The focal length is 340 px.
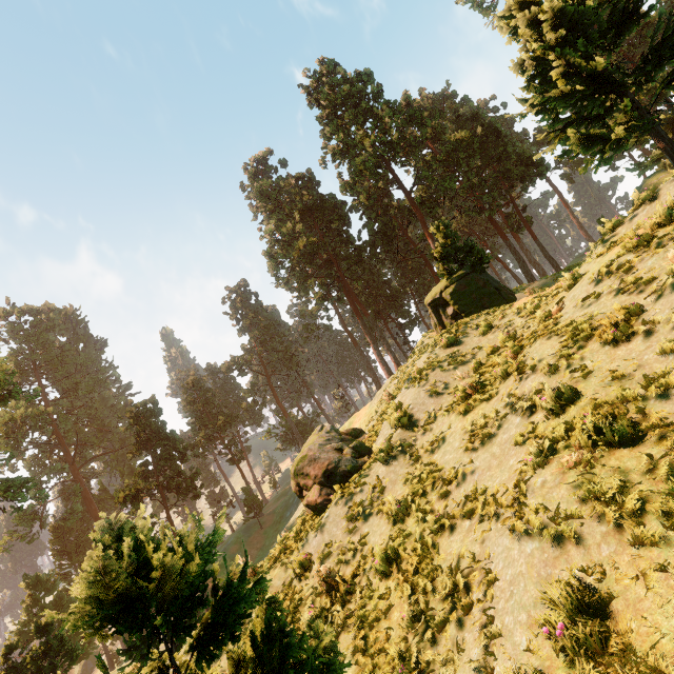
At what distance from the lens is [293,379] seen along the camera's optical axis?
224 ft

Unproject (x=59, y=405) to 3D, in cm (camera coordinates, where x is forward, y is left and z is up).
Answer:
(5778, 4758, -1183)

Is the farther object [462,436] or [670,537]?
[462,436]

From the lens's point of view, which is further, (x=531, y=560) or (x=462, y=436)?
(x=462, y=436)

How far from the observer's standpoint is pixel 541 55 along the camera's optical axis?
12.2 meters

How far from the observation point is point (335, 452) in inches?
502

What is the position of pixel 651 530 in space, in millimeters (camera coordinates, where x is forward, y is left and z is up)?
(3557, -3318, -2040)

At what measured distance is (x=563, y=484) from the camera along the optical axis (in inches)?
187

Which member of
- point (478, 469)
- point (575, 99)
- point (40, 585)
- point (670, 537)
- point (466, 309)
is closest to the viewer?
point (670, 537)

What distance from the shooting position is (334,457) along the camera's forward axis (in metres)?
12.4

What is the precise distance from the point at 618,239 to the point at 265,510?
56754 mm

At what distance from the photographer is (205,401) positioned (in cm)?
5247

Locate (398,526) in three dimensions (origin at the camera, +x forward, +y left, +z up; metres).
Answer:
(7.98, -1.46, -4.48)

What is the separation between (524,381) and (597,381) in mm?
1757

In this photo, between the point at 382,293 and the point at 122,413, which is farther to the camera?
the point at 122,413

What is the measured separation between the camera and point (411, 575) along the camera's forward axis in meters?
6.46

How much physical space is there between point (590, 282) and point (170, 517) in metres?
43.1

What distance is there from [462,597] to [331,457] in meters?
7.55

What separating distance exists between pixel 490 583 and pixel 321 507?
303 inches

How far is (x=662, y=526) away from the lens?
347 centimetres

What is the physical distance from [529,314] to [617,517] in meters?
8.30

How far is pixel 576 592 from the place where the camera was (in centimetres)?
373

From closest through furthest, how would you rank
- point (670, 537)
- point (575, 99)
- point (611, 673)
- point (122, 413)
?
point (611, 673) < point (670, 537) < point (575, 99) < point (122, 413)
